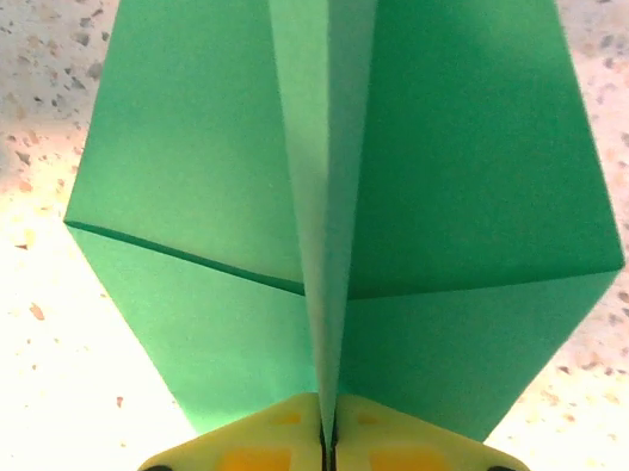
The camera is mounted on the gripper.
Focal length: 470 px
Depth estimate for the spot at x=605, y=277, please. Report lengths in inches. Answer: Roughly 3.7 in.
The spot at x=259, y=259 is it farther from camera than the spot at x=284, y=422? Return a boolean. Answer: True
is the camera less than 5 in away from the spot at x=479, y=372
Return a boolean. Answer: True
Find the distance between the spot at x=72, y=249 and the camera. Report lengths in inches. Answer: Around 4.3 in.
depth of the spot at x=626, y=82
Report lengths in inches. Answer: It's roughly 3.6 in from the lens.
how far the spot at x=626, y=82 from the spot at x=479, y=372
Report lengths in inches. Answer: Around 2.6 in, point to point.
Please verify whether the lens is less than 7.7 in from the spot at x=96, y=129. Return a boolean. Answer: True
